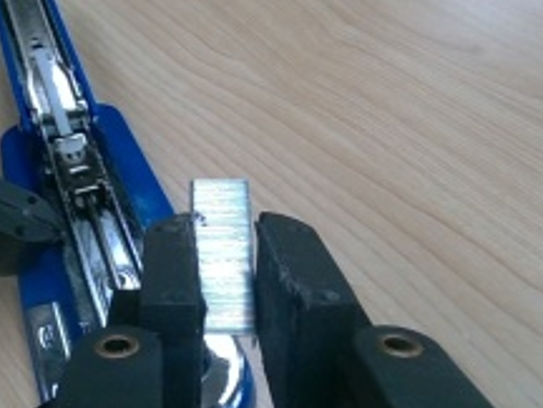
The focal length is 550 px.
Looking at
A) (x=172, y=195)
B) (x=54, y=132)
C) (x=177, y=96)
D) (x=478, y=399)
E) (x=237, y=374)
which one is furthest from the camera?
(x=177, y=96)

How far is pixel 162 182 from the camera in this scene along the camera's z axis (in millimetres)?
203

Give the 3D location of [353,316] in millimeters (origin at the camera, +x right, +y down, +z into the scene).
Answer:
(11, 15, 75)

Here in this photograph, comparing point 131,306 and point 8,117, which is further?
point 8,117

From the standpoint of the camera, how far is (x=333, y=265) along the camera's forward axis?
0.084 metres

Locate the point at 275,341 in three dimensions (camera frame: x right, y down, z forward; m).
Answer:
(0.000, 0.021, 0.082)

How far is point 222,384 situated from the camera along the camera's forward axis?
0.141m

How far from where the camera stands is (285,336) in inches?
3.05

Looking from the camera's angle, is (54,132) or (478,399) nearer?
(478,399)

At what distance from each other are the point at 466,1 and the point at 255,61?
0.122 m

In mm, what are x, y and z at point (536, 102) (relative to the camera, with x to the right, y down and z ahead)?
(111, -43, 255)

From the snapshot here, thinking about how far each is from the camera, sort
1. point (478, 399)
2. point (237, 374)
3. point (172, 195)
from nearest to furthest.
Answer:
point (478, 399) → point (237, 374) → point (172, 195)

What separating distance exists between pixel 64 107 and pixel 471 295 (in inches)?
5.82

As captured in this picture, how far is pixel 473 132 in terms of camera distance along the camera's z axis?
23.9 centimetres

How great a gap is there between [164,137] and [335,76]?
84mm

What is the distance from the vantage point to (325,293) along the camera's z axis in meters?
0.076

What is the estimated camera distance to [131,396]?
0.058 meters

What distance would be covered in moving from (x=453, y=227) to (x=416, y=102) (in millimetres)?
67

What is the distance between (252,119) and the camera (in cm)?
23.0

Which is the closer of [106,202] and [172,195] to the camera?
[106,202]

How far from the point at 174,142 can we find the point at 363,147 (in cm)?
7.5

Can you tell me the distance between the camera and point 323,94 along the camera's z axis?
24.4cm

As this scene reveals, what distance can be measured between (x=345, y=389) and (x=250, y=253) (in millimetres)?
31
